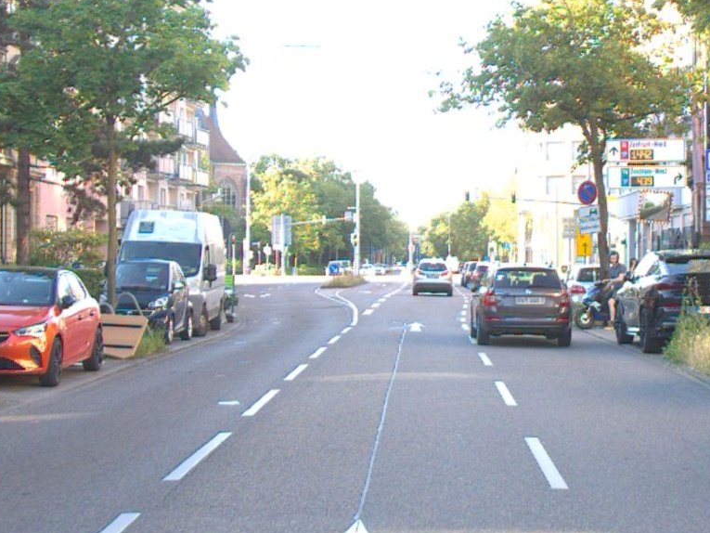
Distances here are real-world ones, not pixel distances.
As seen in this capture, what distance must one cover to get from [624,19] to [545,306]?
38.5ft

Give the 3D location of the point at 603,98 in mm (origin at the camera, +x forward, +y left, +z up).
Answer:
(34583, -5790, 3713)

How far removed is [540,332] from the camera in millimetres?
26419

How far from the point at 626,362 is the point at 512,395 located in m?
6.07

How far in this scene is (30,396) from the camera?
1843cm

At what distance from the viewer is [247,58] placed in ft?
90.8

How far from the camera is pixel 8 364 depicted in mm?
18909

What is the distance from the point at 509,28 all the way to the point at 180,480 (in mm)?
30963

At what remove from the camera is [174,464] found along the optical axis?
1175 centimetres

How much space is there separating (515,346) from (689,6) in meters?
6.51

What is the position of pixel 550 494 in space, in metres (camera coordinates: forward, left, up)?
(9.98, -1.31, -1.45)

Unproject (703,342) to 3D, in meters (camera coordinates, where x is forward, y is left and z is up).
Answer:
(21.67, -5.09, -1.06)

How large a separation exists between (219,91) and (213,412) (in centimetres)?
1024

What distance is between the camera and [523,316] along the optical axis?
26.2m

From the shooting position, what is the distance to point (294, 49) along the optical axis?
166 ft

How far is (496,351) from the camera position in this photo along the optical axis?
2573 cm

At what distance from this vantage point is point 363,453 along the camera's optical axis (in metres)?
12.0

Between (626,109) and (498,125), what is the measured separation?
560 centimetres
